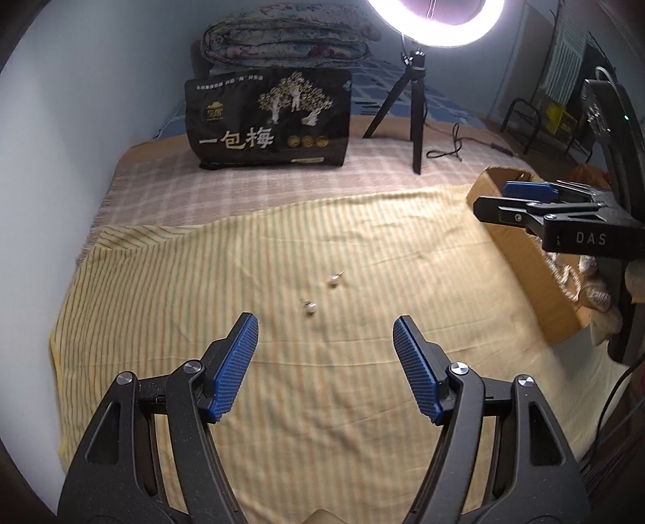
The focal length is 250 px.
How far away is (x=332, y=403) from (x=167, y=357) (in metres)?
0.154

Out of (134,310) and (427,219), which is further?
(427,219)

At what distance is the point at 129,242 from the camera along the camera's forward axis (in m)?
0.248

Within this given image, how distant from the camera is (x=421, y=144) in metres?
0.361

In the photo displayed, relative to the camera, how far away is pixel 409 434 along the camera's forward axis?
163 millimetres

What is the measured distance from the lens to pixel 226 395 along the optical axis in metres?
0.073

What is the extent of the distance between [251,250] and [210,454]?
0.229 m

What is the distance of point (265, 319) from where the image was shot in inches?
8.54

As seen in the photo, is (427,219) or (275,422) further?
(427,219)

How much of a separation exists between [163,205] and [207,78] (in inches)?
7.49

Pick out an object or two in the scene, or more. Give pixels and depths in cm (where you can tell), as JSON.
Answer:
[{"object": "box", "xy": [528, 262], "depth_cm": 22.8}, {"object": "folded quilt", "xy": [286, 36]}, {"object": "yellow striped cloth", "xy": [201, 282], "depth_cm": 23.1}, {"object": "black snack bag", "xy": [267, 120], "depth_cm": 30.2}, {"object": "black tripod", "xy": [417, 105], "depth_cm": 32.2}]

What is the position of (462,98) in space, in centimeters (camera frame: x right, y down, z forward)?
(113.6, -126.6, 150.3)

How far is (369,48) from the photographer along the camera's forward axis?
0.799m

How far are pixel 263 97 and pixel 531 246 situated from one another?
1.279 feet

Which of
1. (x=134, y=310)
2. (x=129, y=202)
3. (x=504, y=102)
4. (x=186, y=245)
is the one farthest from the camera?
(x=504, y=102)

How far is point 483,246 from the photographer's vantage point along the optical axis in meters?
0.285

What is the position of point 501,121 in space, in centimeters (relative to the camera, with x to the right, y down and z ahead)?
(166.7, -124.0, 162.3)

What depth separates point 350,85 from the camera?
27.8cm
